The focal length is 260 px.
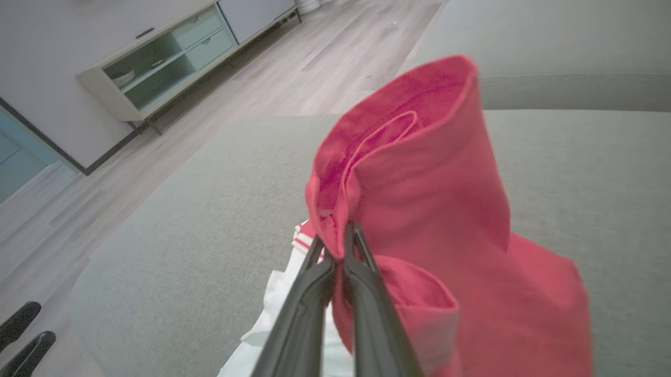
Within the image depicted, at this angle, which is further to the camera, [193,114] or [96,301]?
[193,114]

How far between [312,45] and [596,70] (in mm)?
2084

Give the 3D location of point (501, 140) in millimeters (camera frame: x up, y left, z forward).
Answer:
(78, -187, 288)

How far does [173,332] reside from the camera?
27.4cm

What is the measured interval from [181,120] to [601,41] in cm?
216.6

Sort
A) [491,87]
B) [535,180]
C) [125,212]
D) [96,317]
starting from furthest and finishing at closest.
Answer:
[125,212] → [491,87] → [96,317] → [535,180]

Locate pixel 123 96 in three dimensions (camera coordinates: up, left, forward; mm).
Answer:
(723, 1356, 1599)

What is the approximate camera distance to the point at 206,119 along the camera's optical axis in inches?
67.51

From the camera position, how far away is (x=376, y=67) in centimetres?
142.0

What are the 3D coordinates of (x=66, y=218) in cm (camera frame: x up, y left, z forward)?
(-5.6, 156.6, 143.5)

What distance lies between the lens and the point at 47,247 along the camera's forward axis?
1297mm

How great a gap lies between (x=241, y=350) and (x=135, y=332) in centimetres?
18.8

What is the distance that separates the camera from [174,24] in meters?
1.680

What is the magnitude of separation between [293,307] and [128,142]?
8.031 ft

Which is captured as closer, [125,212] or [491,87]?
[491,87]

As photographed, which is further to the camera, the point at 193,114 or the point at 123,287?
the point at 193,114

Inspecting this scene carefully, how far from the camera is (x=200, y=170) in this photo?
0.478m

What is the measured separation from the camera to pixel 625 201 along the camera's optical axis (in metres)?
0.200

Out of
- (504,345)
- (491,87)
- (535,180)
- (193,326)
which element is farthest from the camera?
(491,87)

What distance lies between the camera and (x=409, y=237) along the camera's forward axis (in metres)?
0.126

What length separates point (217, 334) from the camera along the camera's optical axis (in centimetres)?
25.3

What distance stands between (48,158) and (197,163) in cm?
278.4
